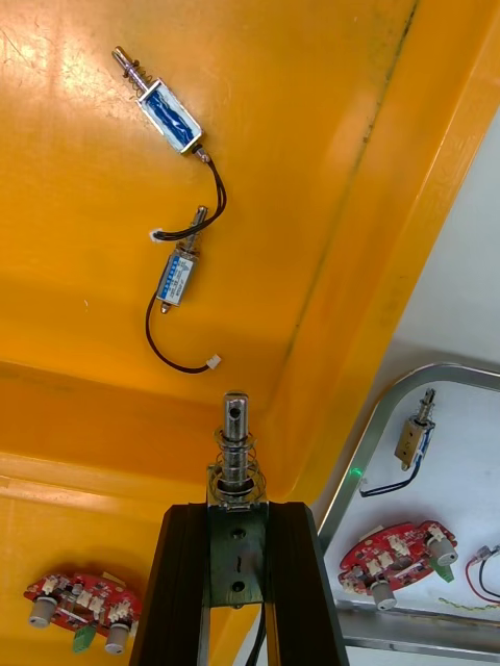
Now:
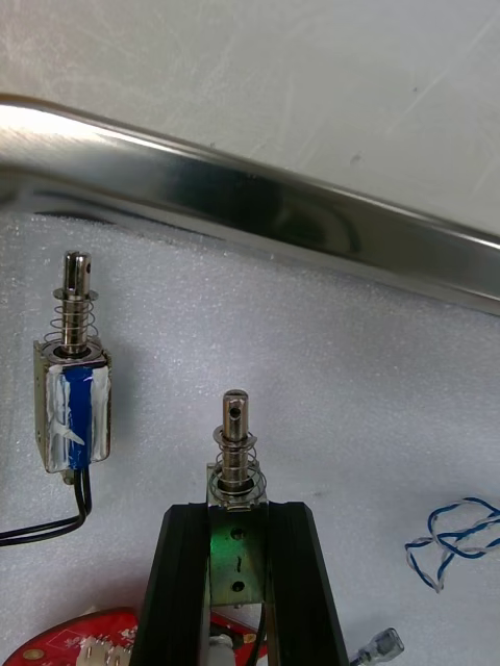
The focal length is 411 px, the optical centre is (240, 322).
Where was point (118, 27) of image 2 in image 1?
[451, 312]
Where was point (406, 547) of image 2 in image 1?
out of view
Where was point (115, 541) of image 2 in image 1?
[399, 495]
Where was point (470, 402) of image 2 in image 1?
out of view
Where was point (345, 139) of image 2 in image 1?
out of view
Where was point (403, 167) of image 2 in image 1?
out of view
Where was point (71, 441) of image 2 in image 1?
[419, 455]
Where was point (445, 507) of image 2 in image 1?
out of view
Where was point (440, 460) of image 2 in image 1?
out of view
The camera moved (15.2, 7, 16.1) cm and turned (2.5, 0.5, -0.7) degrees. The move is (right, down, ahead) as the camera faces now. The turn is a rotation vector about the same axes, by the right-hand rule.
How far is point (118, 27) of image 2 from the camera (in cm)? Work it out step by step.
In image 1: (451, 312)
Lens distortion: too large to triangulate
Depth by eye: about 8.7 cm
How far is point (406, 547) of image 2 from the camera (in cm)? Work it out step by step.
In image 1: out of view, so can't triangulate
Depth by eye: about 14.1 cm
